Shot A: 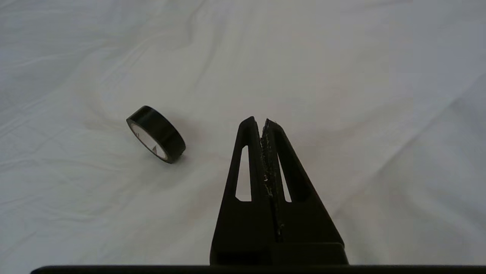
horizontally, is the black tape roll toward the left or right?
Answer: left
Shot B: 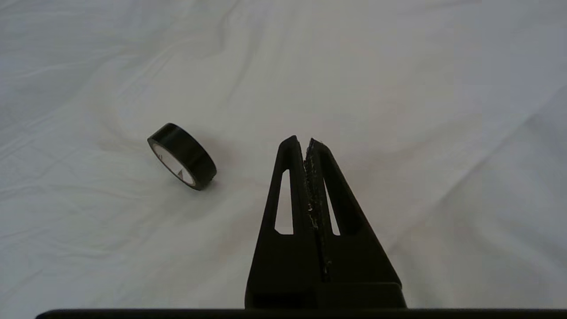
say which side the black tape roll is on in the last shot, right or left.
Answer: left
